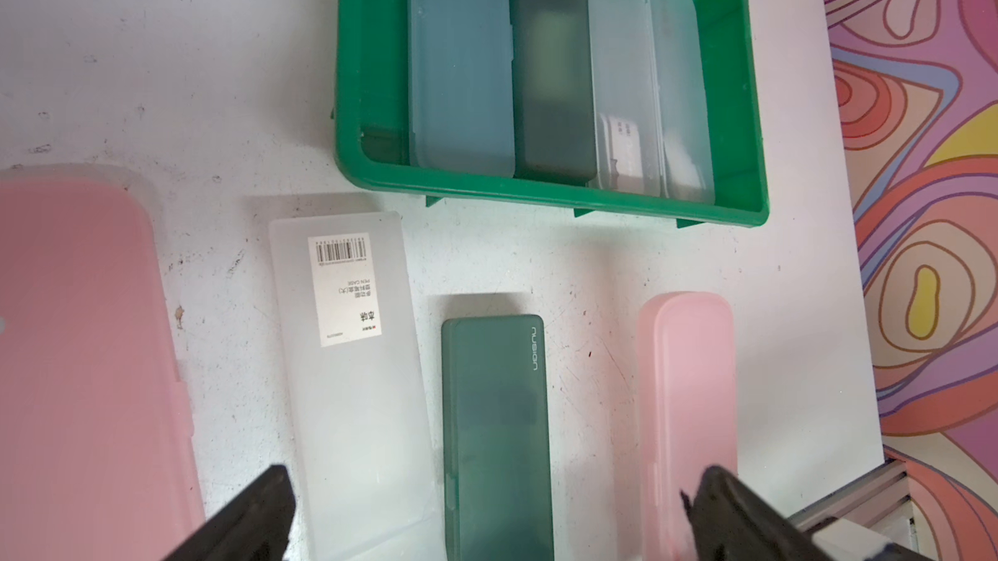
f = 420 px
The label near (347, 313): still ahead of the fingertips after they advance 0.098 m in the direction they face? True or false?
true
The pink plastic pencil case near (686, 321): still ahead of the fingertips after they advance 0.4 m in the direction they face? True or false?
false
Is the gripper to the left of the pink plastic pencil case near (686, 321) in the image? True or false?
true
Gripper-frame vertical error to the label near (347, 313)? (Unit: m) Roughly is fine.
The up/down move of the end effector in its own frame that lines it up with the label near (347, 313) is 0.04 m down.
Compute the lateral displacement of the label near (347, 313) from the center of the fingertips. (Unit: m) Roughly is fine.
With respect to the gripper tips, the lateral displacement of the label near (347, 313) is 0.08 m to the left.
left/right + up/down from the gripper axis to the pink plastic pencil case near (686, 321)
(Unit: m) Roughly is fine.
To center the pink plastic pencil case near (686, 321) on the tool axis, the gripper moves 0.13 m to the right and 0.07 m down.
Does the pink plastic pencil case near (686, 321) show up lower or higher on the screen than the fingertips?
In the 2D image, the pink plastic pencil case near (686, 321) appears higher than the fingertips.
